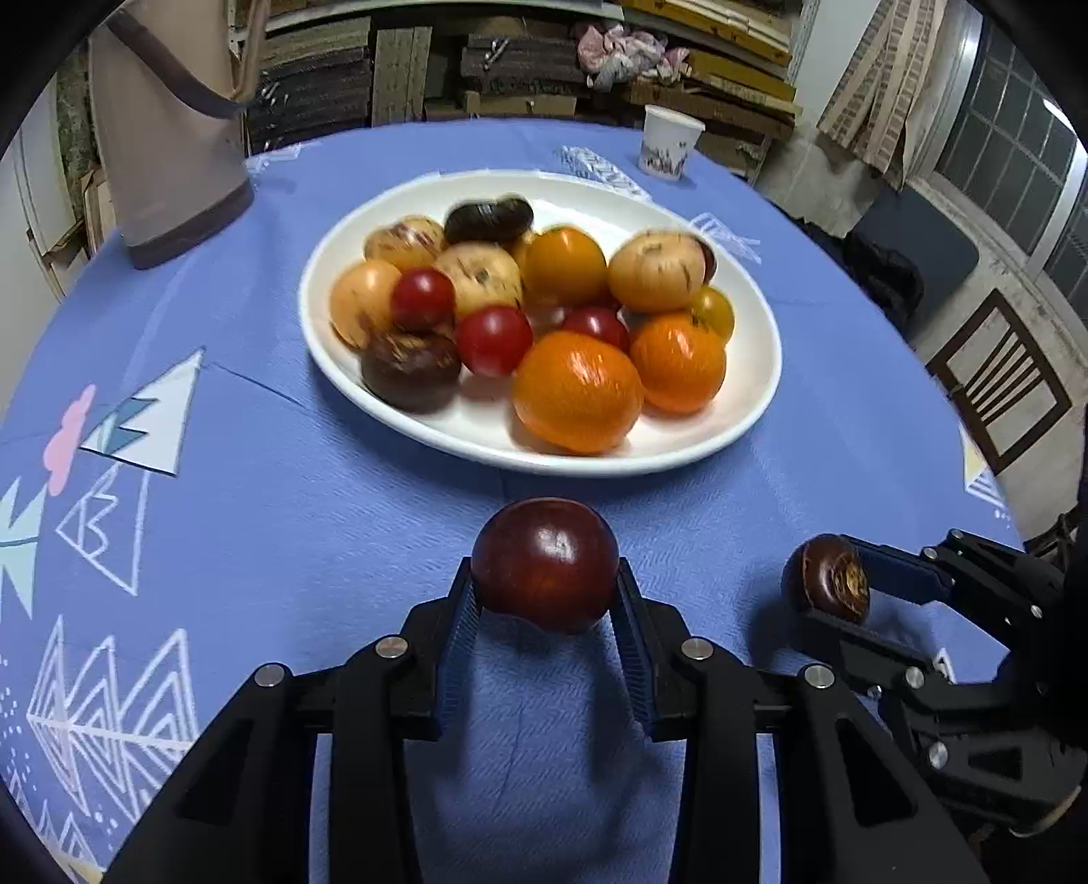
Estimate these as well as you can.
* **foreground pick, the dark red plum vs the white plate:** the dark red plum
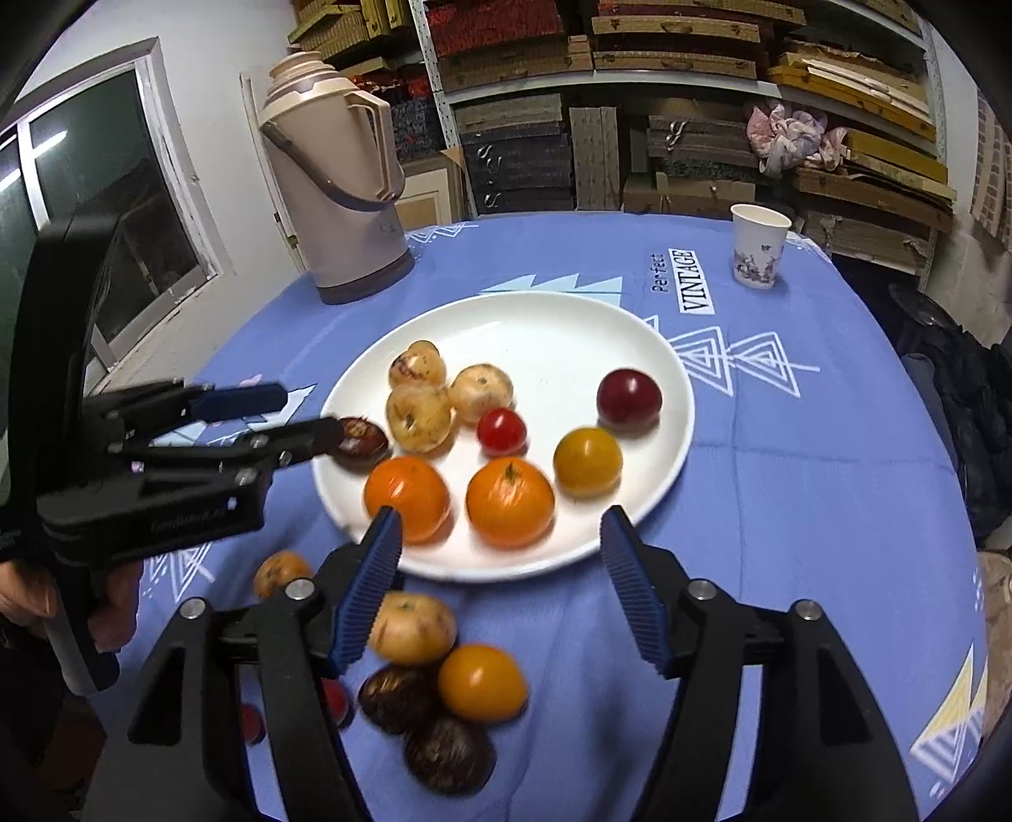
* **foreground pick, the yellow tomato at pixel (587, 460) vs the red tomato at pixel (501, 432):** the yellow tomato
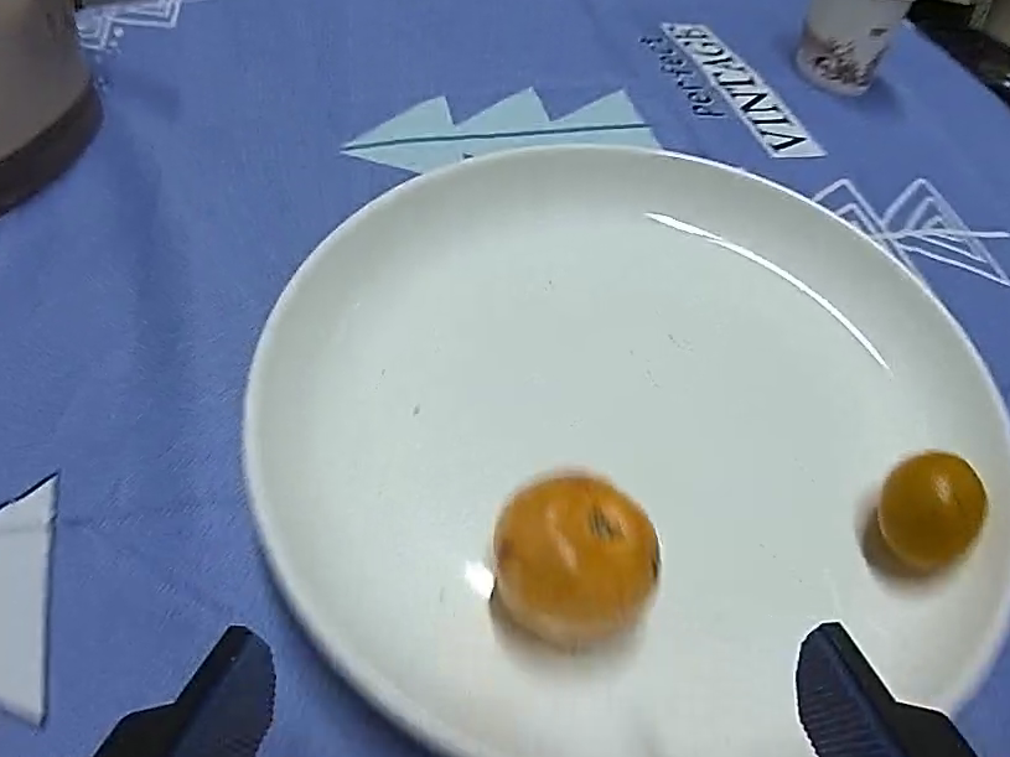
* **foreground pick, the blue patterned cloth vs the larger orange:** the larger orange
